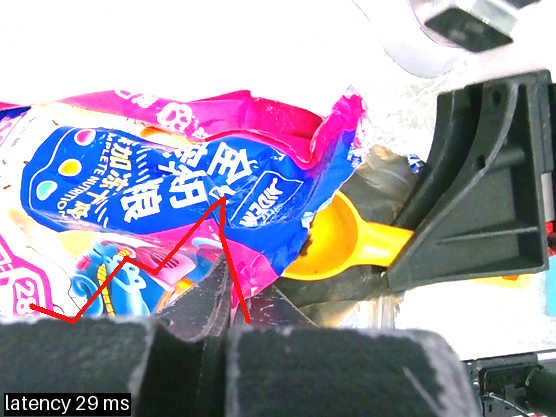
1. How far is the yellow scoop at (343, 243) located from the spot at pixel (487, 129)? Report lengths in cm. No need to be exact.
9
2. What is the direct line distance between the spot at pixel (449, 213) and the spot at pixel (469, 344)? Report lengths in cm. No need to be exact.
43
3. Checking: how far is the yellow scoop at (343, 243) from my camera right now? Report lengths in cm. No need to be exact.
22
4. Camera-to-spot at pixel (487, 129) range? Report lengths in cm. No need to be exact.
20
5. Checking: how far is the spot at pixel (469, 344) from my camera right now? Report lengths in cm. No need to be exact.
54
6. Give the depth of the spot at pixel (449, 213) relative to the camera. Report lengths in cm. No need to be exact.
21
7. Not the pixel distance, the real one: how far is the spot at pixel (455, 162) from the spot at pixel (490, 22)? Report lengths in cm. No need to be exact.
8
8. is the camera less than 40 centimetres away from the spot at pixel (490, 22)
yes
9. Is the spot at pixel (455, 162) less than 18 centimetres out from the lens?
no
